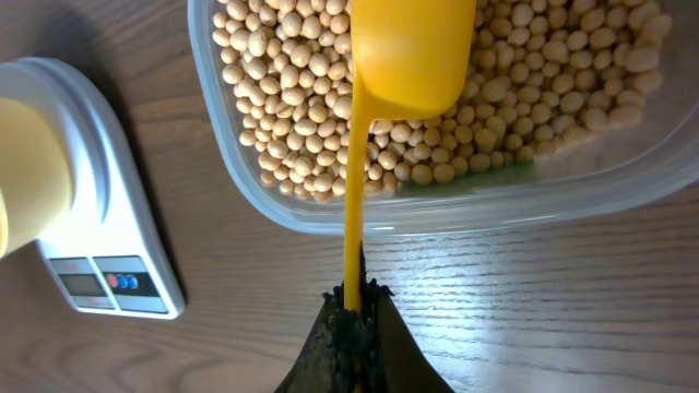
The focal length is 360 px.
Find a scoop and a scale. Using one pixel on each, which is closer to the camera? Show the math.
Scoop: pixel (411, 33), depth ≈ 9.9 cm
Scale: pixel (101, 247), depth ≈ 28.4 cm
Compare the depths: 9.9 < 28.4
Answer: scoop
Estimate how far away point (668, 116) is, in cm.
9.4
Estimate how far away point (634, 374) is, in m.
0.167
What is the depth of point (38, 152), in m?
0.227
